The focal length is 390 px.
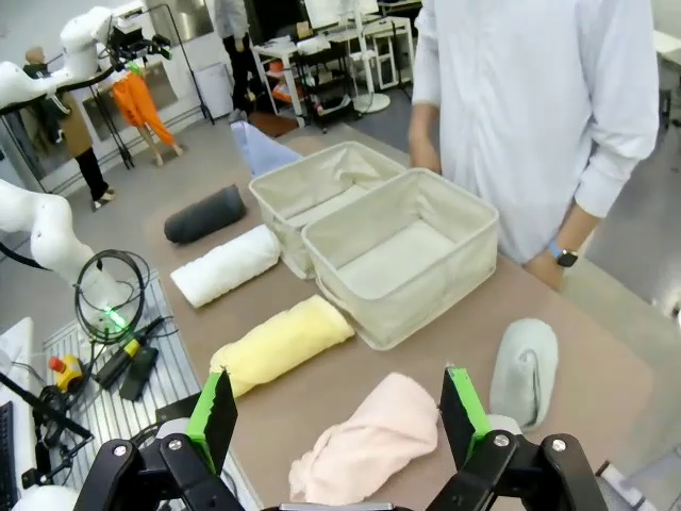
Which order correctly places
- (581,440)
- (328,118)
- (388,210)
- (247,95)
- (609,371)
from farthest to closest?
(247,95)
(328,118)
(388,210)
(609,371)
(581,440)

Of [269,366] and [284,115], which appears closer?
[269,366]

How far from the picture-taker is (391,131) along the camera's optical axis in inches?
117.63

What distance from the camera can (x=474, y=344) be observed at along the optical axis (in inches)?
23.14

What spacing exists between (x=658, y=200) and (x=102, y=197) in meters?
4.503

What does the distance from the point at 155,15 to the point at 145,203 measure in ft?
6.871

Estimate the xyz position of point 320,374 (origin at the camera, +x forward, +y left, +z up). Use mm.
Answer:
(606, 33, -178)

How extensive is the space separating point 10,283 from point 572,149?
413.9 cm

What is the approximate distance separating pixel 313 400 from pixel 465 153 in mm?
527

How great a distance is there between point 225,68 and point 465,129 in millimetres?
3896

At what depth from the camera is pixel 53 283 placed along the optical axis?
2.503 metres

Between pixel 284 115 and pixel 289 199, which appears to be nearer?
pixel 289 199

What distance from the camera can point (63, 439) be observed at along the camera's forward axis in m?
0.715

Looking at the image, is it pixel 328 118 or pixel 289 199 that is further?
pixel 328 118

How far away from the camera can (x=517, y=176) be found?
0.623 metres

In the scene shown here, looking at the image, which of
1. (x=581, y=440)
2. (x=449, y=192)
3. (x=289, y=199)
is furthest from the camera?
(x=289, y=199)

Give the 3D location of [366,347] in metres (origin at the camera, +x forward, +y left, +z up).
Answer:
(0.625, -0.042, -0.137)

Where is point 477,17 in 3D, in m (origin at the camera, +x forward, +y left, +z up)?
(0.520, -0.226, 0.409)

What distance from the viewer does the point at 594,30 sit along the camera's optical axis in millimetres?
405

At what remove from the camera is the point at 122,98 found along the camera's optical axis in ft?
9.098

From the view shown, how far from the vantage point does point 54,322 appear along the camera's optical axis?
7.134 ft

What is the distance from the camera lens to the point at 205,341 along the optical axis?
69.7cm

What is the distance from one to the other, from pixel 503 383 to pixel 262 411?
0.367m
